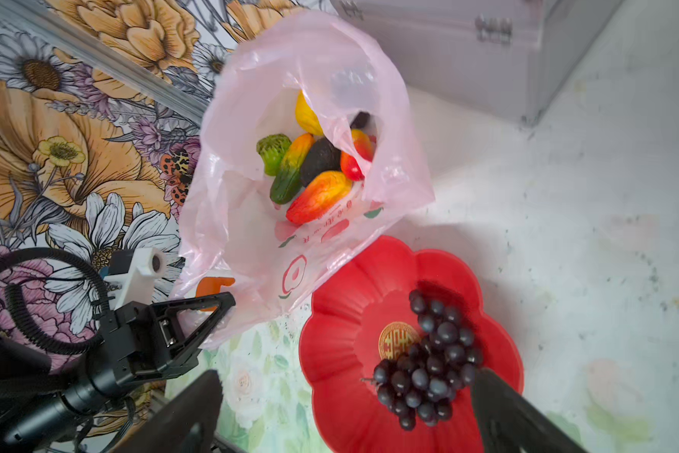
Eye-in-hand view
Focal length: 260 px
Q1. The red plate seen at column 343, row 311 — how far ahead of the fingertips along the approach axis, in cm? Format: JSON
A1. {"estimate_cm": 21.8}

Q2. In a straight line, how far is the avocado seen at column 320, row 159 from the fingertips, in cm? Format: JSON
A2. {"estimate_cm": 35.2}

Q3. Would you say the grapes seen at column 432, row 362 is less than 40 centimeters from the gripper's fingertips? Format: JSON
A3. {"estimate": true}

Q4. How far is the silver case seen at column 444, row 42 laterally from where the fingertips are, in cm? Format: JSON Use signs: + is right.
A4. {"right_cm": 9.9}

Q5. quick check: the mango seen at column 319, row 195 left or right of the tool tip
Format: JSON
A5. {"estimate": "left"}

Q6. Based on the hand-eye camera, up or down to aim at the silver case seen at column 444, row 42? Format: JSON
A6. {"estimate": "up"}

